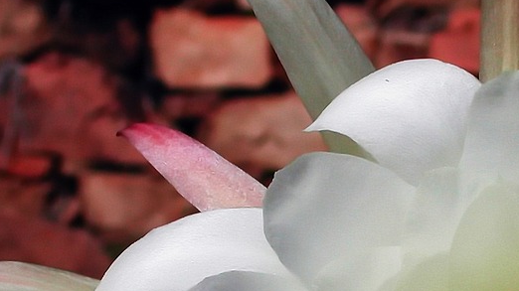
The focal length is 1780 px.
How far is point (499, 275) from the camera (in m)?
0.289
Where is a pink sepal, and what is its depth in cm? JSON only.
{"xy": [195, 168], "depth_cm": 29.5}
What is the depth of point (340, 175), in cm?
26.0
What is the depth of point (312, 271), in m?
0.265
